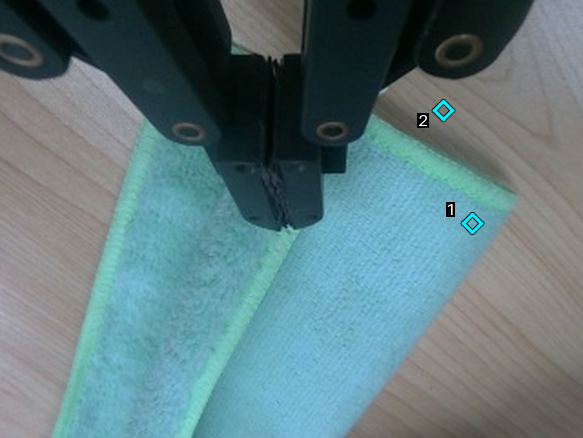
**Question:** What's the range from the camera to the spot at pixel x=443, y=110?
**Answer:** 12.9 cm

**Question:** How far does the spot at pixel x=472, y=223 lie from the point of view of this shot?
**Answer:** 13.7 cm

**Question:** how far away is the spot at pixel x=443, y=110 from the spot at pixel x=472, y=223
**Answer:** 4.1 cm

